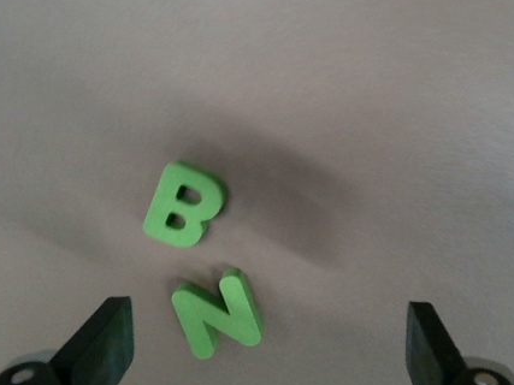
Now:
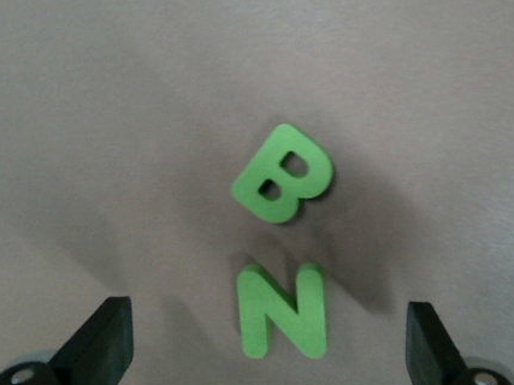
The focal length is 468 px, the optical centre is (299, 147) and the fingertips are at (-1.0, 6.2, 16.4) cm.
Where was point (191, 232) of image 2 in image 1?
[123, 271]
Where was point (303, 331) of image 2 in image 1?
[238, 326]
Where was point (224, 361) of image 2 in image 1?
[182, 366]
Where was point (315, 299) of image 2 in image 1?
[239, 299]
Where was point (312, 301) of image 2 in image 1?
[237, 301]
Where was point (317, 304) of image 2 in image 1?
[242, 303]
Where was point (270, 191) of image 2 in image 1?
[176, 222]
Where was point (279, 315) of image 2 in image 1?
[215, 319]
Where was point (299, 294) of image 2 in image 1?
[225, 298]
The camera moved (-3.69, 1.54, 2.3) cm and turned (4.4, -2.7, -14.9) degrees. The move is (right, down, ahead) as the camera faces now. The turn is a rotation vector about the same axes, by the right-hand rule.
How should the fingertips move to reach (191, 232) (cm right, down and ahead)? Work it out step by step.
In image 1: (123, 271)
Lens distortion: small
Without the rotation = (123, 271) rotated by (-4.4, 2.7, 14.9) degrees = (114, 260)
Disparity in x = 114 - 191 = -77 px
Pixels from centre = 114 - 299 = -185 px
Depth = (focal length * move right - pixels from centre * move ahead) / disparity = (468 * (-3.69) - (-185) * 2.3) / (-77) = (-1726.92 - (-425.5)) / (-77) = -1301.42 / (-77) = 16.9 cm
Right of the camera = (x - centre x) * depth / focal length = (191 - 299) * 16.9 / 468 = -3.9 cm
Down from the camera = (y - centre y) * depth / focal length = (232 - 147) * 16.9 / 468 = 3.1 cm
From the fingertips = (right, down, depth) - fingertips = (-3.9, 3.1, 16.9) - (-1.0, 6.2, 16.4) = (-2.9, -3.1, 0.5) cm
Would the fingertips close on that exact spot? no
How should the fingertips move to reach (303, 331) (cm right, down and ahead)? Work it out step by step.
In image 1: (238, 326)
Lens distortion: small
Without the rotation = (238, 326) rotated by (-4.4, 2.7, 14.9) degrees = (209, 347)
Disparity in x = 209 - 303 = -94 px
Pixels from centre = 209 - 299 = -90 px
Depth = (focal length * move right - pixels from centre * move ahead) / disparity = (468 * (-3.69) - (-90) * 2.3) / (-94) = (-1726.92 - (-207)) / (-94) = -1519.92 / (-94) = 16.2 cm
Right of the camera = (x - centre x) * depth / focal length = (303 - 299) * 16.2 / 468 = 0.1 cm
Down from the camera = (y - centre y) * depth / focal length = (331 - 147) * 16.2 / 468 = 6.4 cm
From the fingertips = (right, down, depth) - fingertips = (0.1, 6.4, 16.2) - (-1.0, 6.2, 16.4) = (1.1, 0.2, -0.2) cm
Would the fingertips close on that exact spot? yes
